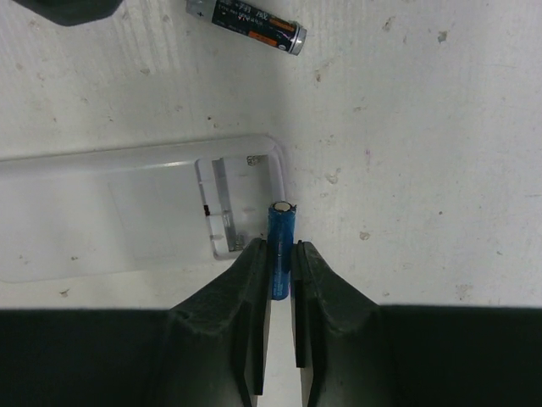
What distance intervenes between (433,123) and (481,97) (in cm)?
2.2

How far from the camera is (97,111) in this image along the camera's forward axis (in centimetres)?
14.9

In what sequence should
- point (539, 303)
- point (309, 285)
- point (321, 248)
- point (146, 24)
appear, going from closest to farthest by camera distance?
point (309, 285) < point (146, 24) < point (321, 248) < point (539, 303)

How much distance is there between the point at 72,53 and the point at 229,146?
66mm

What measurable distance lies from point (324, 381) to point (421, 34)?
0.131 metres

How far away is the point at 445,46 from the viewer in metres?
0.140

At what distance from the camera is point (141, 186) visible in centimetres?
14.7

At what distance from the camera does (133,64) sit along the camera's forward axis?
5.53 inches

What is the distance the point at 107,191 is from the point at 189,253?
0.042 meters

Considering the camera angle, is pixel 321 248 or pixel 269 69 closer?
pixel 269 69

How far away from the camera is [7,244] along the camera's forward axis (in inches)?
6.13

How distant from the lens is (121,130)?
0.502ft

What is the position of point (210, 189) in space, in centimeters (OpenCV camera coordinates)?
(-2.4, -0.6, 15.1)

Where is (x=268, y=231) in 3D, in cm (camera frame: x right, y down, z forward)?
(-0.1, 1.0, 13.9)

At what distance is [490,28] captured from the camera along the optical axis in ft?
0.450

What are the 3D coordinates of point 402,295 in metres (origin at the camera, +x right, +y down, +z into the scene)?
(0.074, 0.052, 0.204)

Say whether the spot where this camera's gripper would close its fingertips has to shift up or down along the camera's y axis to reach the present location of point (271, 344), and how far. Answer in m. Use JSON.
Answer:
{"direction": "down", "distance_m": 0.066}

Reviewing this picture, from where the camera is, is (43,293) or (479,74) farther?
(43,293)

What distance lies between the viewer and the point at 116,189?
147 mm

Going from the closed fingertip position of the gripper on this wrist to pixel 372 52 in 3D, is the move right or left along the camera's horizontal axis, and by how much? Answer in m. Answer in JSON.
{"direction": "right", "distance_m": 0.035}

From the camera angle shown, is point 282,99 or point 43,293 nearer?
point 282,99

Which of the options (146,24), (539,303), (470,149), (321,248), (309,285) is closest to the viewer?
(309,285)

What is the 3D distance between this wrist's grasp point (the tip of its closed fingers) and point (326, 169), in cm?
4.2

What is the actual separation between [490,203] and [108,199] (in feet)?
0.576

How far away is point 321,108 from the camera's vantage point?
151 mm

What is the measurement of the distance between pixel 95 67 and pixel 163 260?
8.2 cm

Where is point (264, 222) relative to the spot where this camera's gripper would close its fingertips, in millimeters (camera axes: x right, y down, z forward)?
(-7, -10, 13)
